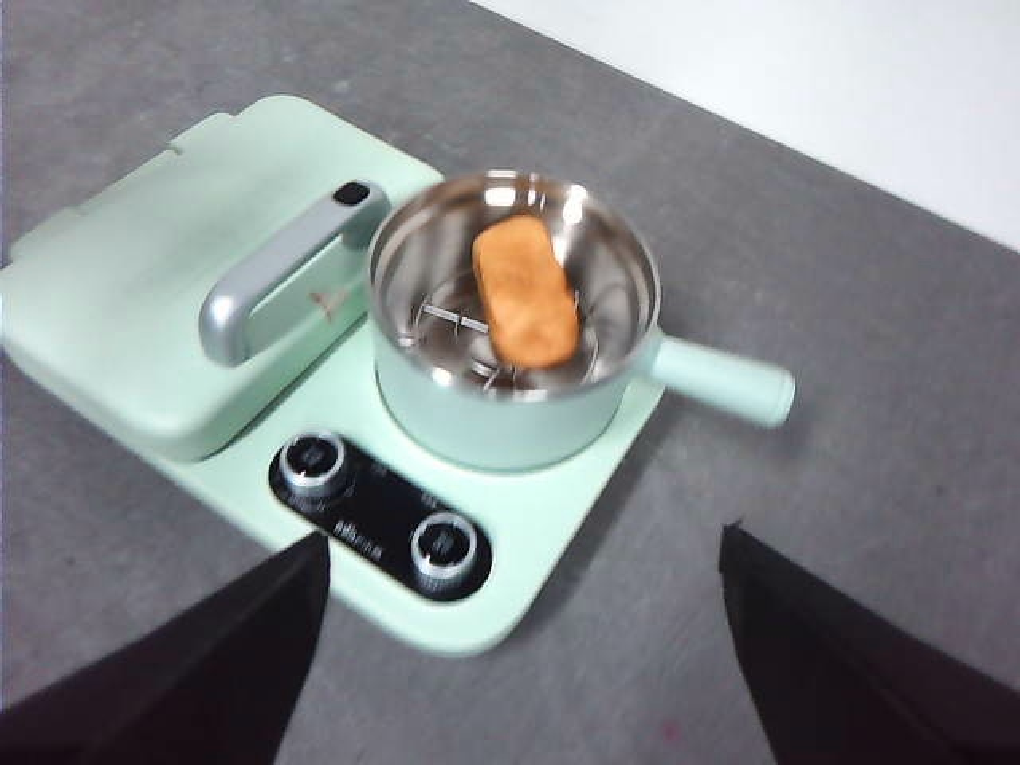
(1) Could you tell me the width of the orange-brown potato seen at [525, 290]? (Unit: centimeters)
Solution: 4.6 cm
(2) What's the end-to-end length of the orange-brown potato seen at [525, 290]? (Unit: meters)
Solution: 0.087 m
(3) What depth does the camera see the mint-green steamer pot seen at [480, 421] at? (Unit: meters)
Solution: 0.359 m
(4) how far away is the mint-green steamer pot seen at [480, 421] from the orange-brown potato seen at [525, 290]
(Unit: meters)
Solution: 0.072 m
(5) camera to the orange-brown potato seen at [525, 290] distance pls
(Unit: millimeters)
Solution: 373 mm
